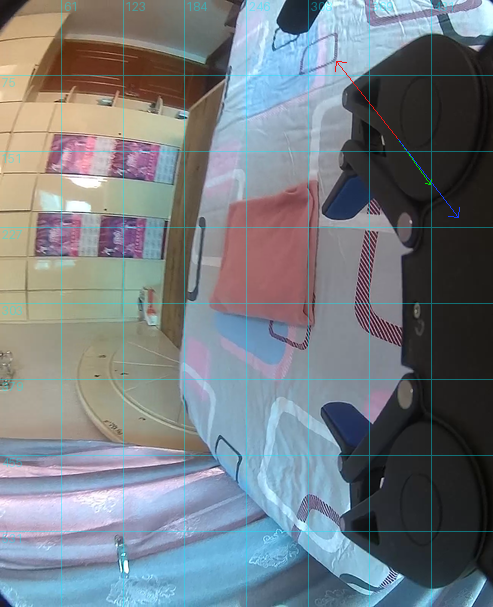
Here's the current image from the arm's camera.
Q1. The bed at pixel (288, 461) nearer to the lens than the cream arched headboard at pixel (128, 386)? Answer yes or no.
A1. Yes

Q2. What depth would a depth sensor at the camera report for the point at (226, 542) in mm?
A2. I'd say 520 mm.

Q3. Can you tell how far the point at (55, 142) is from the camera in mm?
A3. Somewhere near 1725 mm.

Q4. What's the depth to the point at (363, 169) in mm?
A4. It's about 78 mm away.

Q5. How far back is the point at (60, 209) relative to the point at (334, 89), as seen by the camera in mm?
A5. Estimated 1583 mm.

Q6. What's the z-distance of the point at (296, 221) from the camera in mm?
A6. 474 mm or so.

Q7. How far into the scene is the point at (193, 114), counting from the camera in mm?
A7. Around 1876 mm.

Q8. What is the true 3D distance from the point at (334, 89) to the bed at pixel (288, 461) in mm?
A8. Best guess: 735 mm.

